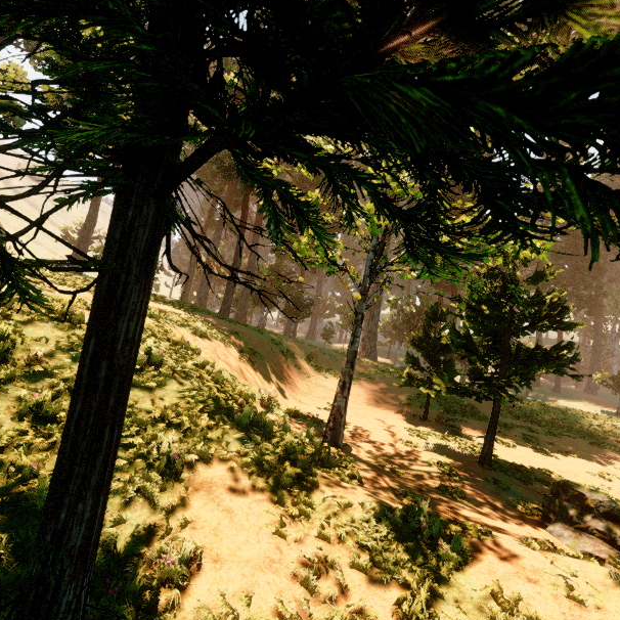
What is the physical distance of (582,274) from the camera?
41515mm

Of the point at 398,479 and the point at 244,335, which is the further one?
the point at 244,335

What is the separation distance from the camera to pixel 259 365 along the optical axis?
16.0 m

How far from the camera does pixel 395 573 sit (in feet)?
15.8

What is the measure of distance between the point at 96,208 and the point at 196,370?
24459 millimetres

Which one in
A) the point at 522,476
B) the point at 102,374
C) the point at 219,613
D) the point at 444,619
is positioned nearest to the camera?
the point at 102,374

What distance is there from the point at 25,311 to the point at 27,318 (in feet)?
1.28

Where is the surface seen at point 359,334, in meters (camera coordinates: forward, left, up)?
(10.85, -1.65, -0.81)

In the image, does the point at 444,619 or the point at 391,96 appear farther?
the point at 444,619

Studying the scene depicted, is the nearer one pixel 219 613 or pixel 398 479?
pixel 219 613

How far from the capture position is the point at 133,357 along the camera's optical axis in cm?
282

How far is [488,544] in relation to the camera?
5.74 m

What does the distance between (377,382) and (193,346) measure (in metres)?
16.1

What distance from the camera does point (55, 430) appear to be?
5292mm

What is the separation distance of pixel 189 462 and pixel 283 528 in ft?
6.71

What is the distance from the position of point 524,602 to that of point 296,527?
11.2 ft

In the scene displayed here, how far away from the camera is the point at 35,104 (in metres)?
3.99

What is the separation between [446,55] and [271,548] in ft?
19.5

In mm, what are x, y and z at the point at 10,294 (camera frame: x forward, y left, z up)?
(1722, 1563, 81)

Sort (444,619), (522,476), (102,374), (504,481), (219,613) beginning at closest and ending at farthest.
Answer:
(102,374) < (219,613) < (444,619) < (504,481) < (522,476)

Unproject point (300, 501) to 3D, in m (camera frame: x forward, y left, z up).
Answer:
(5.87, 0.17, -3.46)

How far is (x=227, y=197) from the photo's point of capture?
33610 mm

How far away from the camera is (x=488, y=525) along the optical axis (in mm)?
7119
